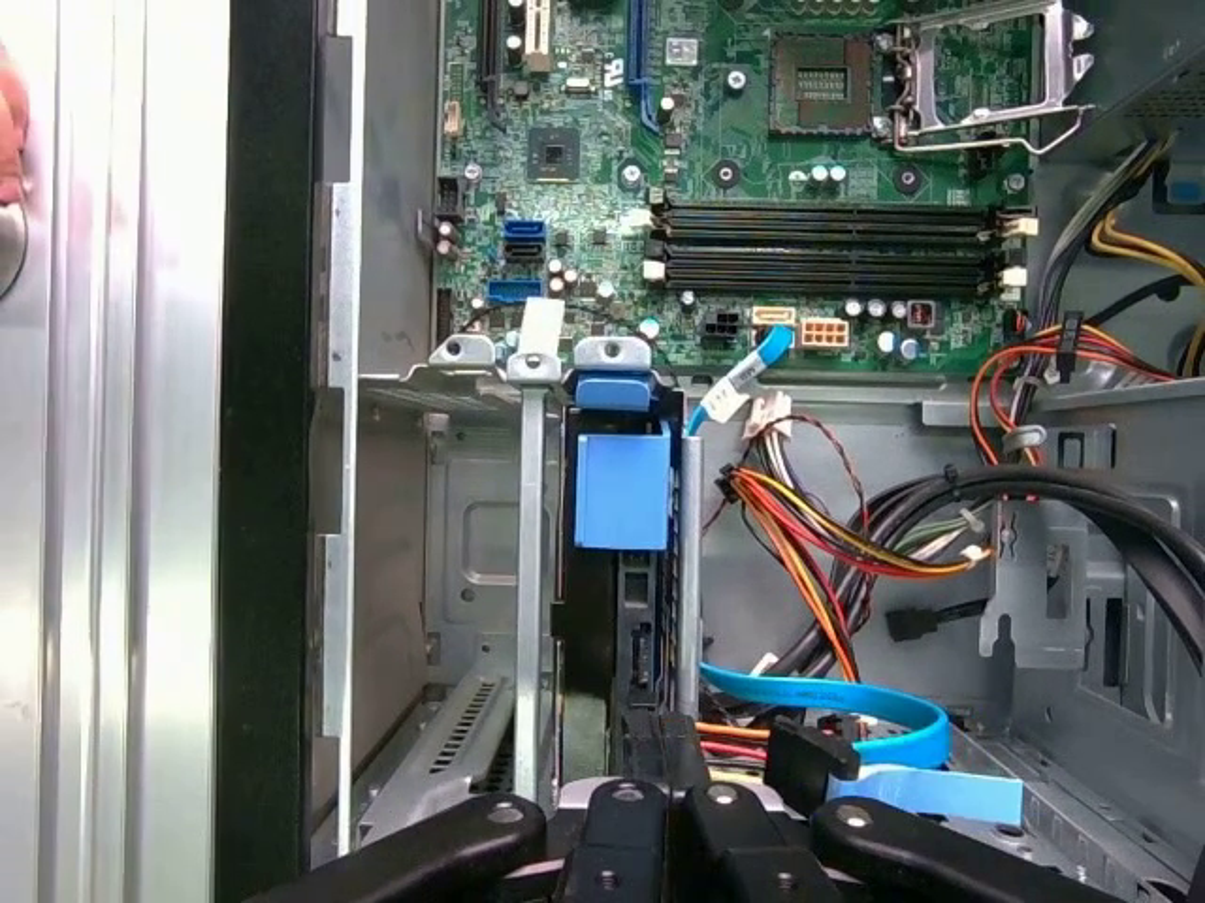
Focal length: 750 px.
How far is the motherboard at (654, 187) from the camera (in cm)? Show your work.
Actual span ≈ 24.6 cm
Endpoints: (437, 187), (1028, 187)
Span in the image = 1028 - 437 = 591 px
Depth = focal length * actual span / span in the image = 750 * 24.6 / 591 = 31.2 cm
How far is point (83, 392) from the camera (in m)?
0.335
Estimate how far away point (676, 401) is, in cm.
18.1
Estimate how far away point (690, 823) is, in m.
0.108
